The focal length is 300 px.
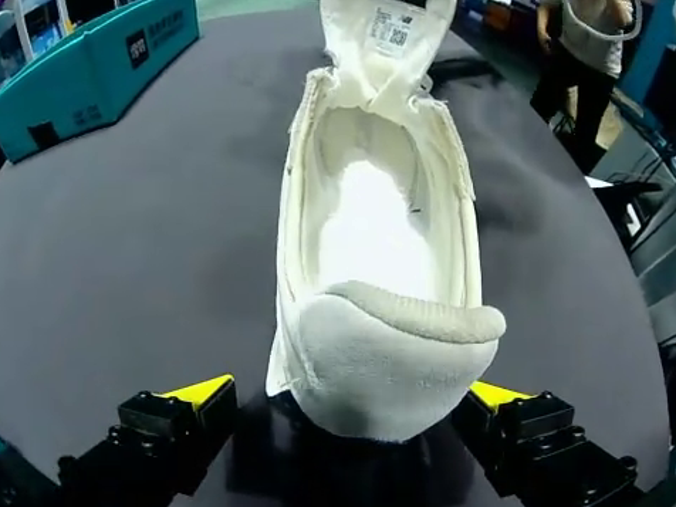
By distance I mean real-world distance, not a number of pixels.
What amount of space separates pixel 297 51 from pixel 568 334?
0.502 metres

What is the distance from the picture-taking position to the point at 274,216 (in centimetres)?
21.4

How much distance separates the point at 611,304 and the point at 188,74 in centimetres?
60.2

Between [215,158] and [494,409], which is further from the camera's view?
[215,158]

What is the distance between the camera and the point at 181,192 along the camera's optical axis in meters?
0.226

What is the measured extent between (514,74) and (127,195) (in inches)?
136.08

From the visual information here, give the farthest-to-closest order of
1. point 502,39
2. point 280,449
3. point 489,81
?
point 502,39, point 489,81, point 280,449

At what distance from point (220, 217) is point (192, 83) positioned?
277mm

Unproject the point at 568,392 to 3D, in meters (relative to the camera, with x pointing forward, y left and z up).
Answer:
(0.149, -0.162, -0.096)

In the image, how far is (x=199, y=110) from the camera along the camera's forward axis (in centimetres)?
29.6

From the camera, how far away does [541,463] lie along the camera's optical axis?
0.043 metres

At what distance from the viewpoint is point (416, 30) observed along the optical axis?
127 millimetres

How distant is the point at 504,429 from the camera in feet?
0.203

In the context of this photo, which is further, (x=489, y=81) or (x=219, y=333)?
(x=489, y=81)

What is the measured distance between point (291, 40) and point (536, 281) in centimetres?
52.2

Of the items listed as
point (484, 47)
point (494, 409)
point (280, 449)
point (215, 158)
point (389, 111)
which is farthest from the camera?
point (484, 47)

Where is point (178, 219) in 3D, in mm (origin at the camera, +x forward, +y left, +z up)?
(210, 125, 28)

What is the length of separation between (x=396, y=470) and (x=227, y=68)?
0.494m

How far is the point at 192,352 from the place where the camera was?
159mm

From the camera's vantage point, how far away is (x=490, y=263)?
0.202 metres

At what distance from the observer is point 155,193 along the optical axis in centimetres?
22.5

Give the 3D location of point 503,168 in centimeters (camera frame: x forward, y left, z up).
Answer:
(26.5, -16.6, 9.0)

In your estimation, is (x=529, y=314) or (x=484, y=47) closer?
(x=529, y=314)
